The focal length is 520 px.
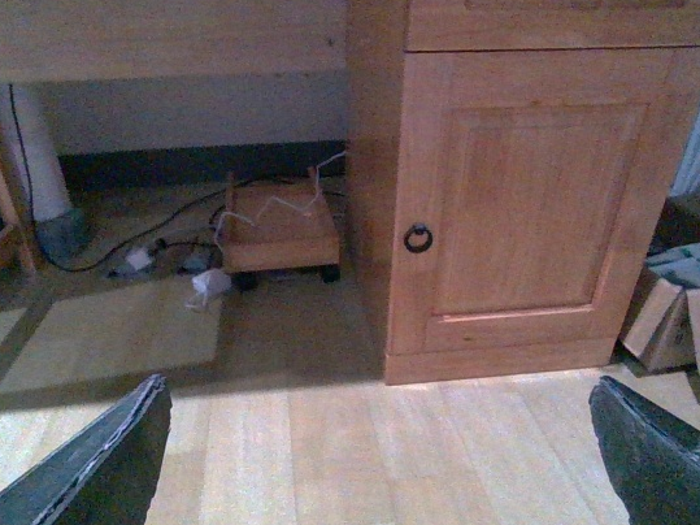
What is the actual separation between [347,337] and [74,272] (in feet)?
2.372

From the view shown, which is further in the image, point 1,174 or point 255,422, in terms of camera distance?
point 1,174

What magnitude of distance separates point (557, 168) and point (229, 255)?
69.9 centimetres

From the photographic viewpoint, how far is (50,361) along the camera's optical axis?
94.5 cm

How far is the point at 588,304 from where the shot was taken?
860 mm

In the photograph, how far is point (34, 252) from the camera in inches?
48.25

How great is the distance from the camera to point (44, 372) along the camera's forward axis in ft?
3.013

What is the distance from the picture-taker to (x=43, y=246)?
128.8cm

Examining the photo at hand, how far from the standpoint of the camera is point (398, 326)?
82.4 centimetres

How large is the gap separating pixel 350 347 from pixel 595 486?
461 millimetres

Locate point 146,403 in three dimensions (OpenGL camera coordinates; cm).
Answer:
(-3.5, -2.4, -8.7)

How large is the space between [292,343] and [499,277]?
1.343ft

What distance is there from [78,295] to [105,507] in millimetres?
1226

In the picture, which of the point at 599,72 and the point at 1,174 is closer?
the point at 599,72

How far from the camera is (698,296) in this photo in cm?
79.5

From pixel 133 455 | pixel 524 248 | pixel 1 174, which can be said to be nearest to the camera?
pixel 133 455

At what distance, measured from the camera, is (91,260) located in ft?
4.248

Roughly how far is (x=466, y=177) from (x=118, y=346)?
721 mm

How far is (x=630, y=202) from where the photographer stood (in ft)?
2.575

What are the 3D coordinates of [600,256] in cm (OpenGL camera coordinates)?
(39.4, 0.9, -82.4)

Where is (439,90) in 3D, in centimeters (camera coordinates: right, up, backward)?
(11.4, 21.9, -67.0)

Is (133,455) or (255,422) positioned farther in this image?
(255,422)

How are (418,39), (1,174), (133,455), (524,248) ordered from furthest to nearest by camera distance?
1. (1,174)
2. (524,248)
3. (418,39)
4. (133,455)
